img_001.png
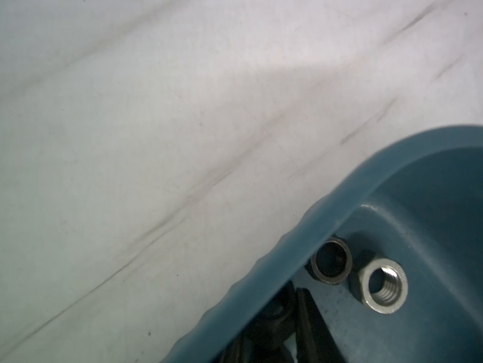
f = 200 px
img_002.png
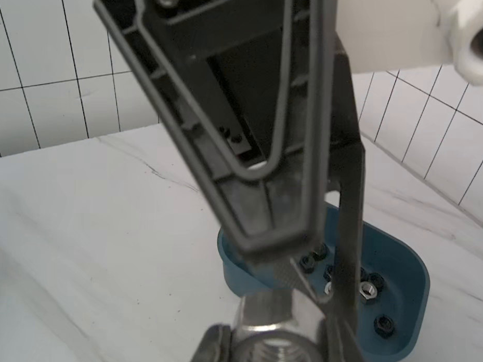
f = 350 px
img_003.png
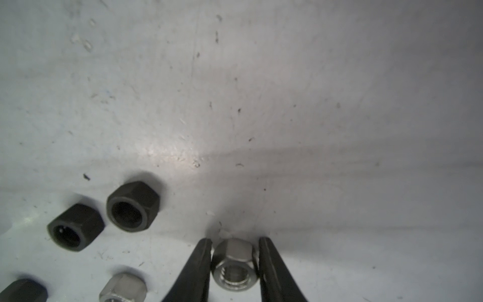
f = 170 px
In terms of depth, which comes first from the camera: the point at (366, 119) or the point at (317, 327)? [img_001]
the point at (317, 327)

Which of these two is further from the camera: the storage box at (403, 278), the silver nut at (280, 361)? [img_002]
the storage box

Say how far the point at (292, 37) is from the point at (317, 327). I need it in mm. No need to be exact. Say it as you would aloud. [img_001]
one hundred thirty-two millimetres

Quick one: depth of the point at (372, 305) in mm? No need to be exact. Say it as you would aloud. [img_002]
four hundred fifty-five millimetres

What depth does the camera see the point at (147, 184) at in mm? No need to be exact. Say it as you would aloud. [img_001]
one hundred eight millimetres

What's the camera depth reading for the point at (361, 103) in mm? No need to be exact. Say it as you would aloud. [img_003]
sixty-six millimetres

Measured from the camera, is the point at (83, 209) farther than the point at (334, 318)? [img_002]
yes

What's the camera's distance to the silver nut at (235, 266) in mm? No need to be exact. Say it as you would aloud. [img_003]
ninety millimetres

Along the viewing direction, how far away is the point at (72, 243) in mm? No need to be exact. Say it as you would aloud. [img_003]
ninety-one millimetres

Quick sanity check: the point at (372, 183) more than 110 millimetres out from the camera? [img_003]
no

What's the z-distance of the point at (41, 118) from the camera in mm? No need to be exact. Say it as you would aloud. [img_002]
six hundred sixty-four millimetres

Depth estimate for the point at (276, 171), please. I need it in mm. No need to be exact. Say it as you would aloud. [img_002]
seventy-nine millimetres

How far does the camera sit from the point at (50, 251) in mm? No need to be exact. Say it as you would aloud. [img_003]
one hundred nine millimetres

